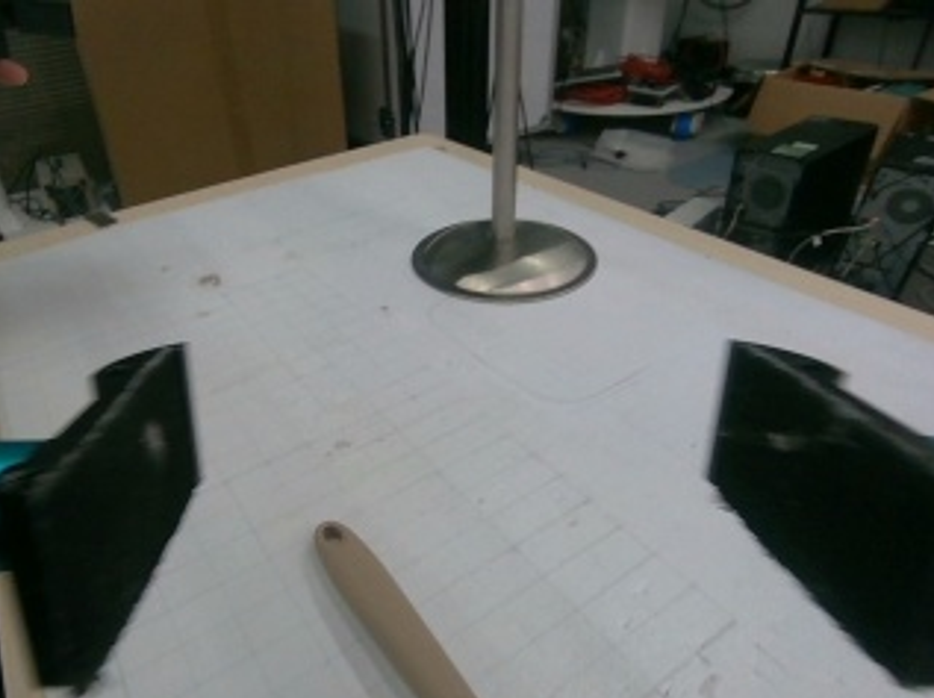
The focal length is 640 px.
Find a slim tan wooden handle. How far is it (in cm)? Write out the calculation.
Location: (375, 596)
Endpoints: (372, 633), (411, 605)
Span in the image = sqrt((411 - 372)^2 + (633 - 605)^2) = 48 px
Real span ≈ 1.8 cm
Distance from the camera = focal length * real span / span in the image = 640 * 1.8 / 48 = 24.0 cm
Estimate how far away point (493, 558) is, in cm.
28.6
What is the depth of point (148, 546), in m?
0.081
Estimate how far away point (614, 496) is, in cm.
31.1
